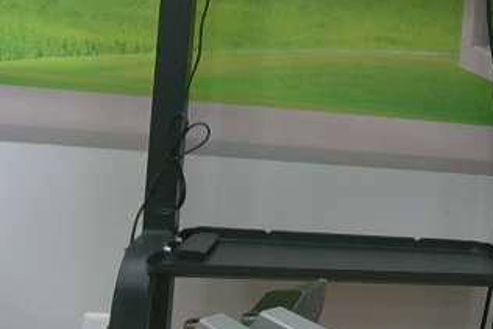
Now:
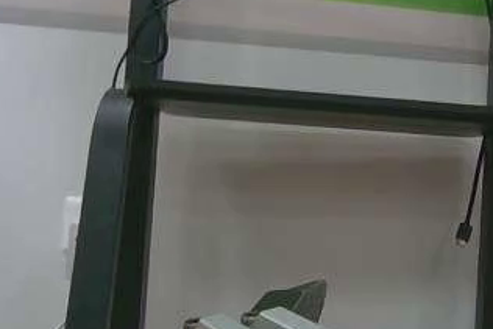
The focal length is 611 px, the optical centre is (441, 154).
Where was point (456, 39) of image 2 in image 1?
[471, 150]
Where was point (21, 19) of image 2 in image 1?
[40, 138]
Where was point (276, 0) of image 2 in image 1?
[293, 115]
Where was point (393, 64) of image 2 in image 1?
[408, 177]
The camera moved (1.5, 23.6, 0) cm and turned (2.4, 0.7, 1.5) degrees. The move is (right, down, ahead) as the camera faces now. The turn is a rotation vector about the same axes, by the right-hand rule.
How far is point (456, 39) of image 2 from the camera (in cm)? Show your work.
Same point in image 1: (471, 150)
Lens distortion: small
Without the rotation = (471, 150) rotated by (-2.4, -0.7, -1.5) degrees = (464, 175)
Disparity in y = 175 - 39 = 136 px
Pixels from centre = 175 - 154 = 21 px
Depth = (focal length * move down - pixels from centre * move ahead) / disparity = (611 * 23.6 - 21 * 0) / 136 = (14419.6 - 0) / 136 = 14419.6 / 136 = 106.0 cm
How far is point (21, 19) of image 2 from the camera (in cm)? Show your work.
Same point in image 1: (40, 138)
Lens distortion: too large to triangulate
Depth by eye ≈ 91.5 cm
